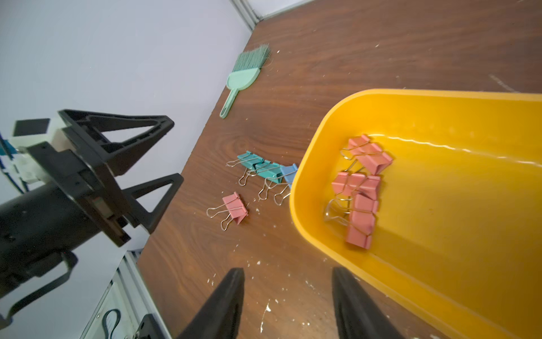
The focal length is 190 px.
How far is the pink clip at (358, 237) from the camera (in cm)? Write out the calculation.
Physical size ~ 2.7 cm
Opposite edges: (347, 233), (371, 242)
Apparent size = sqrt((371 - 347)**2 + (242 - 233)**2) = 26 px
Depth = focal length * physical size / apparent size = 190 * 2.7 / 26 = 19.7 cm
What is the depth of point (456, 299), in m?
0.162
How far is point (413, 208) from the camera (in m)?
0.204
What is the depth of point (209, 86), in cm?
56.1
